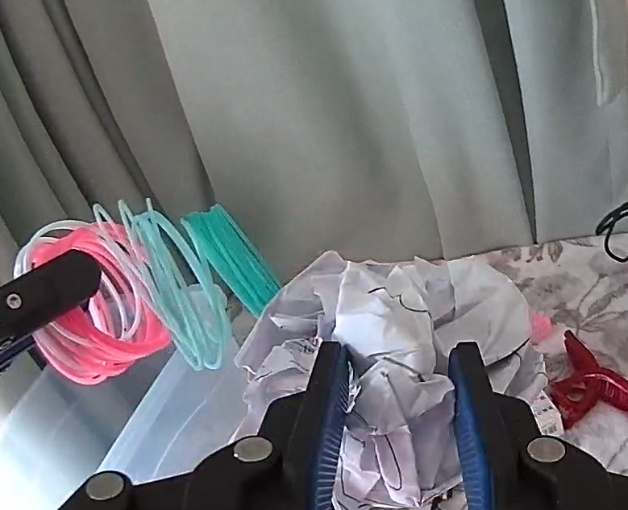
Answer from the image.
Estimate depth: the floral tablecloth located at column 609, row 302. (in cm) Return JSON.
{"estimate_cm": 42.1}
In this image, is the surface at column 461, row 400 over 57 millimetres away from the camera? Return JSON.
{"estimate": true}
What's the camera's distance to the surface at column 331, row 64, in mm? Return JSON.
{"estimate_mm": 475}
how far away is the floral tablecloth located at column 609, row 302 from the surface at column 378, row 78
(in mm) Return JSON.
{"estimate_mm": 322}
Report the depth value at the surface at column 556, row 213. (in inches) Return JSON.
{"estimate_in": 19.4}
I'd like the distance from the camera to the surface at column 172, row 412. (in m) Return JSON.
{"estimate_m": 0.360}
